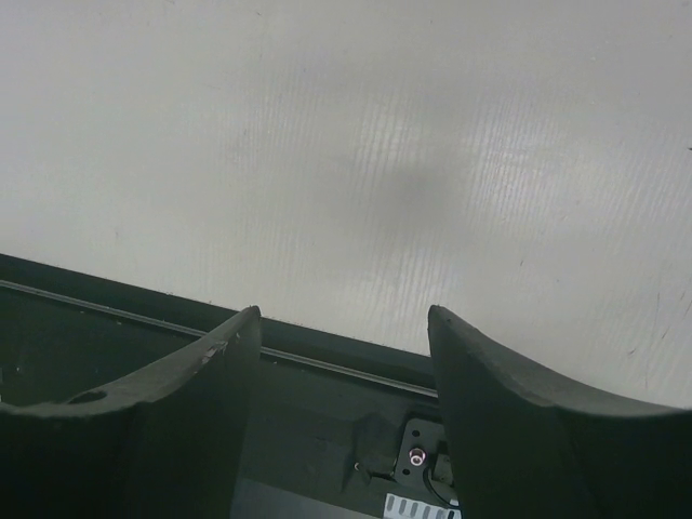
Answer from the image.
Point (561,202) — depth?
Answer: 11.1 inches
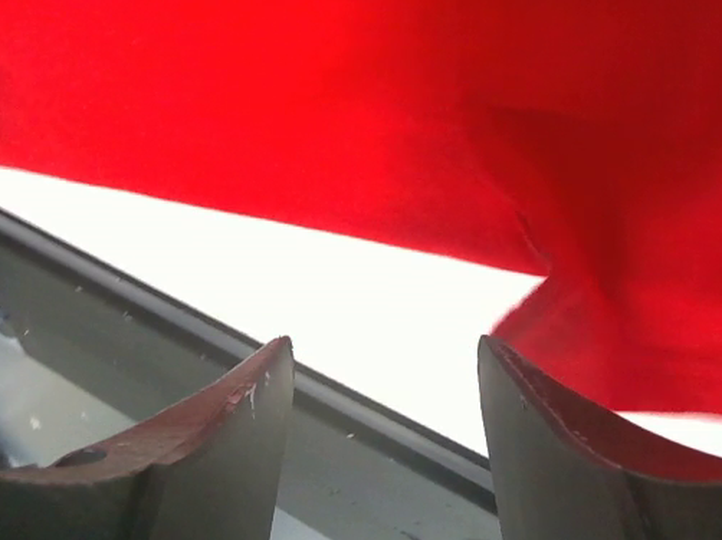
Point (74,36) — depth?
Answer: 8.6 inches
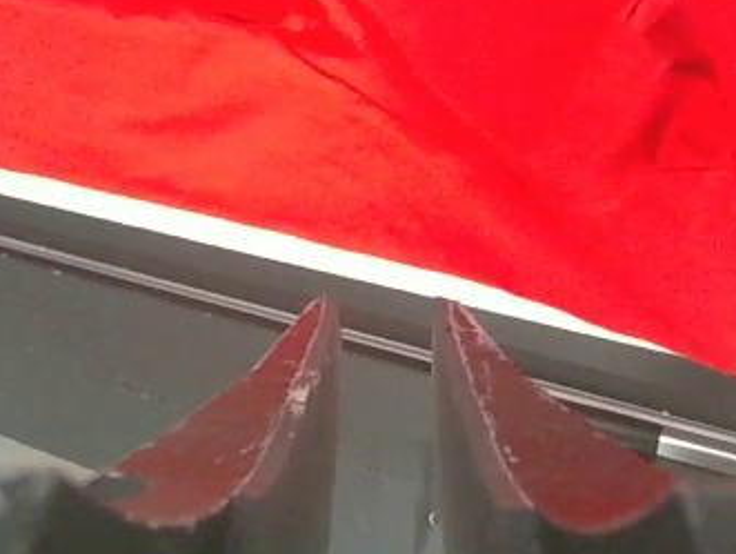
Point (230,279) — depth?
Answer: 17.6 inches
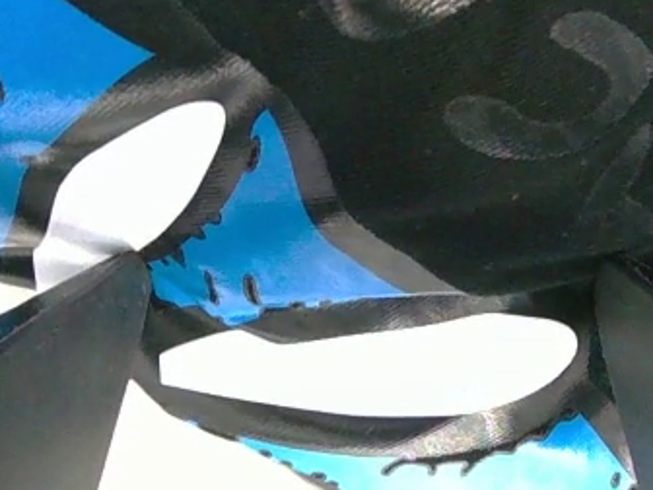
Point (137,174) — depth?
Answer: 5.1 inches
